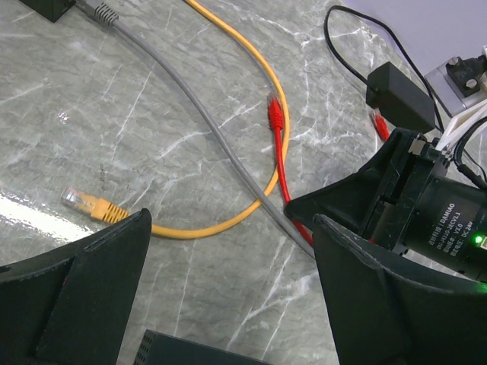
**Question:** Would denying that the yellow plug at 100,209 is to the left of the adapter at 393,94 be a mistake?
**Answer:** yes

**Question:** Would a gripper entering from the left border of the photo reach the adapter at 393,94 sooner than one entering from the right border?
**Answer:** no

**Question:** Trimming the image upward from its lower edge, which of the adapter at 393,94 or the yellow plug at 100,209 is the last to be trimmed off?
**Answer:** the adapter

